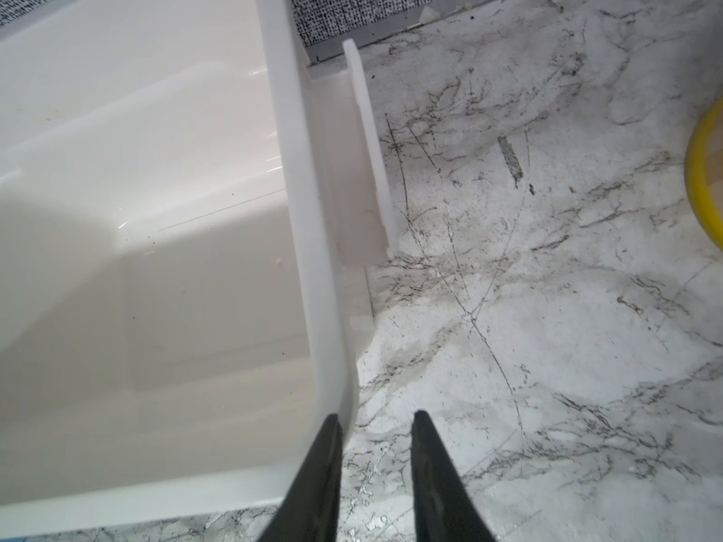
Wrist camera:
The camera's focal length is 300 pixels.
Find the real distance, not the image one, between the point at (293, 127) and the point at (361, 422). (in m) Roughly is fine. 0.23 m
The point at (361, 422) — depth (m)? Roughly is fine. 0.27 m
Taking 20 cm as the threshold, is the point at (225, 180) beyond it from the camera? Yes
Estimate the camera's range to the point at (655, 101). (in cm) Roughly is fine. 23 cm
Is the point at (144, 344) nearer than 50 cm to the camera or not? Yes
